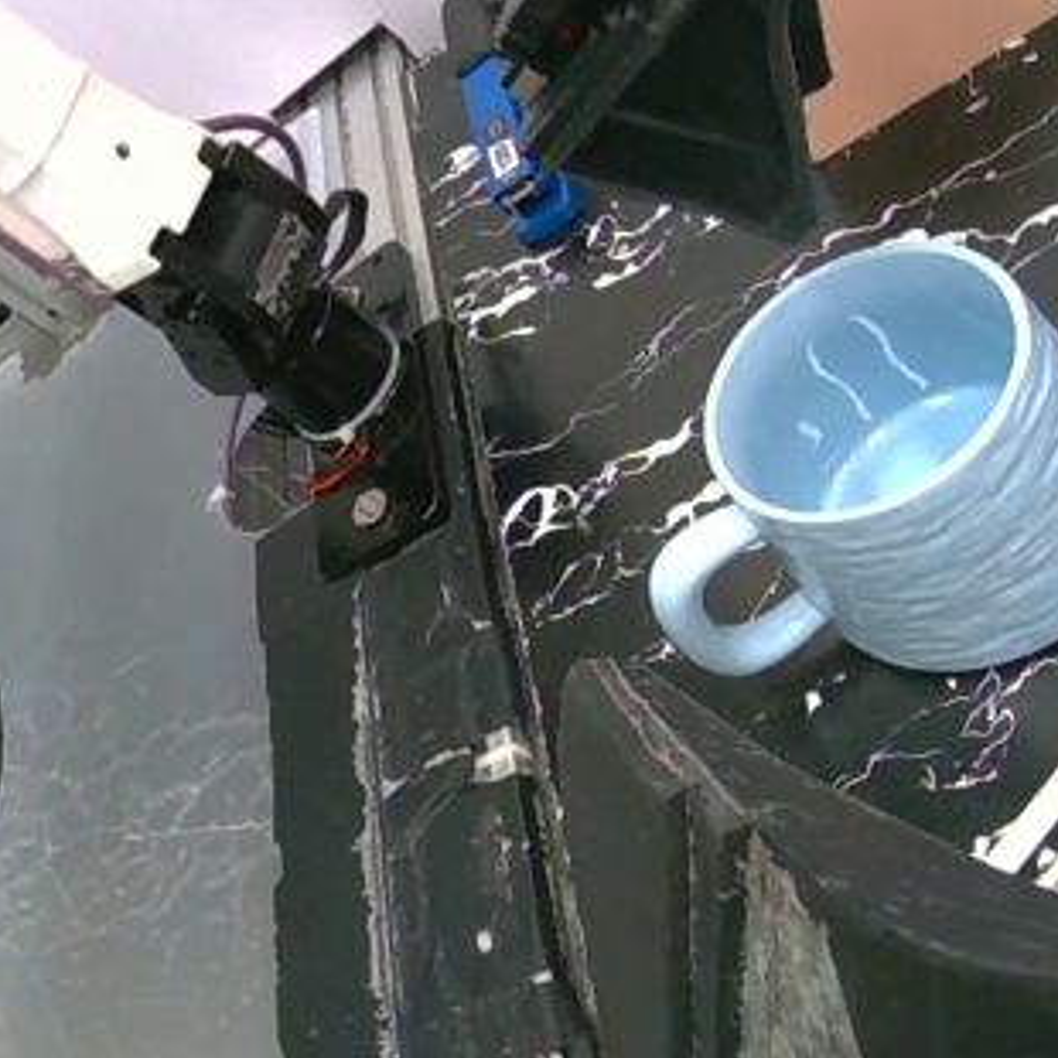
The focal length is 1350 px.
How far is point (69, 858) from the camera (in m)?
0.647
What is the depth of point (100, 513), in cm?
79.4
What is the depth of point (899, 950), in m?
0.066
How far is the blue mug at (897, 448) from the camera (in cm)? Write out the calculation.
Physical size ≈ 12.2 cm
Edge pixels: (894, 243), (901, 667)
Apparent size = sqrt((901 - 894)^2 + (667 - 243)^2) = 424 px
Distance = focal length * physical size / apparent size = 1350 * 12.2 / 424 = 38.8 cm
